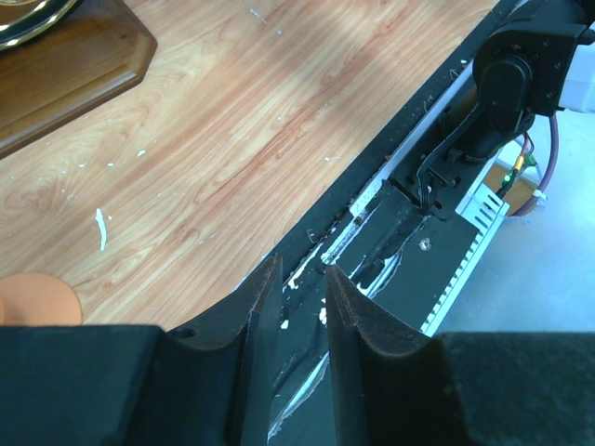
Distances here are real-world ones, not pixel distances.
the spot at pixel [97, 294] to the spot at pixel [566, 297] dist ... 438 mm
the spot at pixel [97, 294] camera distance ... 270 mm
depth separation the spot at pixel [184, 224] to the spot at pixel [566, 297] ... 72 mm
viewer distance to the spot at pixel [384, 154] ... 363 mm
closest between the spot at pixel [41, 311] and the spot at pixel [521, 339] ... The spot at pixel [521, 339]
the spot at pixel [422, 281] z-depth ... 329 mm
